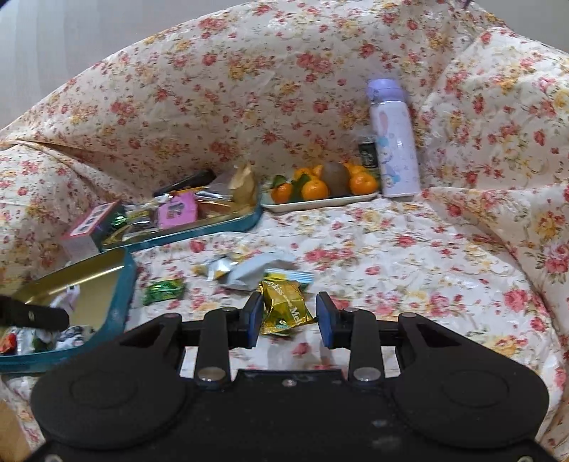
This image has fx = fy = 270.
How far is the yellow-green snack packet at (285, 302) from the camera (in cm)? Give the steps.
True size ≈ 3.9 cm
Edge pixels: (285, 280), (286, 329)
Size in the image = √((286 − 285)² + (329 − 280)²) = 49 px
Distance from the camera = focal length × true size ÷ size in the image = 270 × 3.9 ÷ 49 = 21.5 cm
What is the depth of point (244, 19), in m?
0.356
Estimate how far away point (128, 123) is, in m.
0.424
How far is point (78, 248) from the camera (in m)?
0.383
